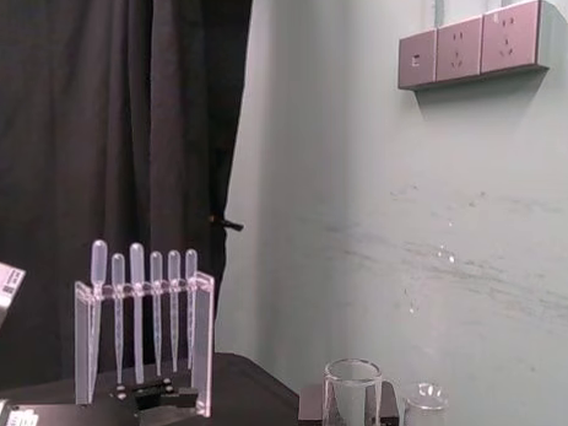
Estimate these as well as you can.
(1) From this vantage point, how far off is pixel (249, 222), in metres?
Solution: 1.519 metres
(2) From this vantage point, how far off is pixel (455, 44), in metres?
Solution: 0.767 metres
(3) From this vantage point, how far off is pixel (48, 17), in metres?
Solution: 1.168 metres
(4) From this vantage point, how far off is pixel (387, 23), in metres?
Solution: 0.969 metres
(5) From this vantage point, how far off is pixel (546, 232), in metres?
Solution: 0.675 metres
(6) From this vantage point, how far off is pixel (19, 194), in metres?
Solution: 1.172 metres
